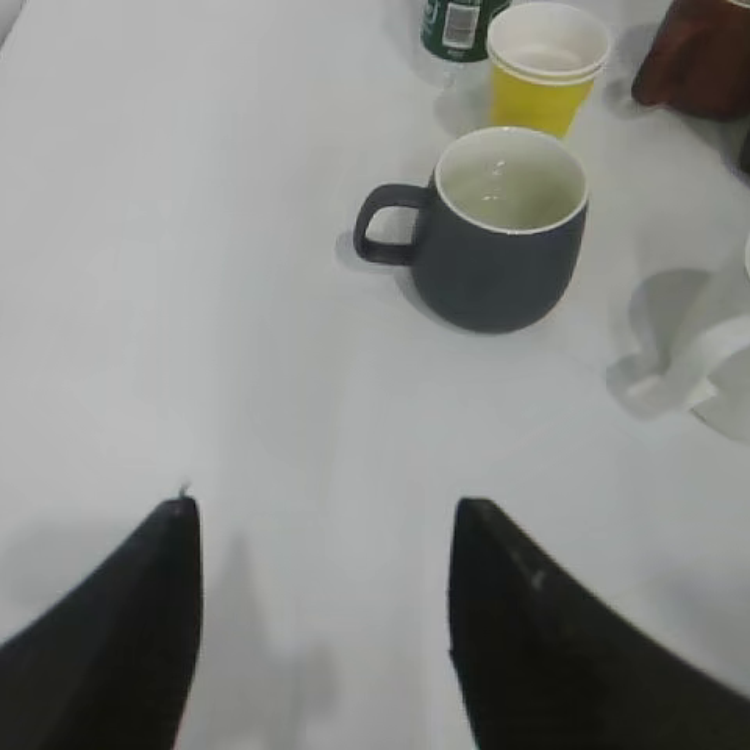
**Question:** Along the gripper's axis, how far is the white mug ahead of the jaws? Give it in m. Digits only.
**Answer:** 0.231

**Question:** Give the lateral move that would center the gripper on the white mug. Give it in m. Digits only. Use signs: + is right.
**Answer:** 0.192

